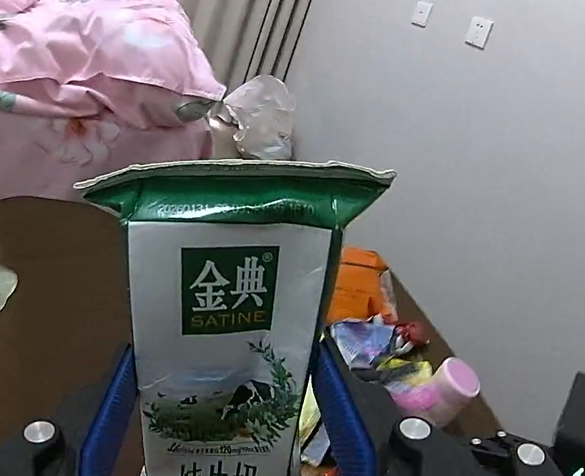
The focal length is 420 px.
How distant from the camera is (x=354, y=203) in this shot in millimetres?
110

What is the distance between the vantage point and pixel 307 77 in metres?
2.035

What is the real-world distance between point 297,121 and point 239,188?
81.53 inches

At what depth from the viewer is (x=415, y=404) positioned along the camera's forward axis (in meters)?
0.373

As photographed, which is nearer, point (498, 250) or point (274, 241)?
point (274, 241)

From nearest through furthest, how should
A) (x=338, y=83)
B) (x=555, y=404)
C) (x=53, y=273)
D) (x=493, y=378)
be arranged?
(x=53, y=273) → (x=555, y=404) → (x=493, y=378) → (x=338, y=83)

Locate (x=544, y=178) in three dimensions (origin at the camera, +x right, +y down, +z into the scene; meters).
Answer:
(0.583, -0.137, 0.815)

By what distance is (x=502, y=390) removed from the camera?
0.830 m

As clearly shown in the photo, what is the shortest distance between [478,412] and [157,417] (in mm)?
452

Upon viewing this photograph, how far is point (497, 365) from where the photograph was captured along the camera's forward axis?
2.835 feet

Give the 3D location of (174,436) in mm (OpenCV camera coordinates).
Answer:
(-35, 62, 114)

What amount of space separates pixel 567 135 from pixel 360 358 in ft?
2.441

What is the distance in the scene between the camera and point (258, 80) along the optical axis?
1961mm

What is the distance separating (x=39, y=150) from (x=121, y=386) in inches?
18.97

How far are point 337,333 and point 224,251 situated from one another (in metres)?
0.331

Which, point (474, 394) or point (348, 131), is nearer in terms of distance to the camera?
point (474, 394)

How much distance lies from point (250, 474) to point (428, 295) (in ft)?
3.542

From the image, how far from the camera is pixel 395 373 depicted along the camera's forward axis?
38.9 centimetres

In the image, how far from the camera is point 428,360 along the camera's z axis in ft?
1.593

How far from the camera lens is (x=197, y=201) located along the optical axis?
3.94 inches

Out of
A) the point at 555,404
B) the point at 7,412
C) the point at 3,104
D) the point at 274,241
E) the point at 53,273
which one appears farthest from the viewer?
the point at 555,404

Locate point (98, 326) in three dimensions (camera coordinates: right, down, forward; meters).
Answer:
(-0.156, 0.072, 0.303)
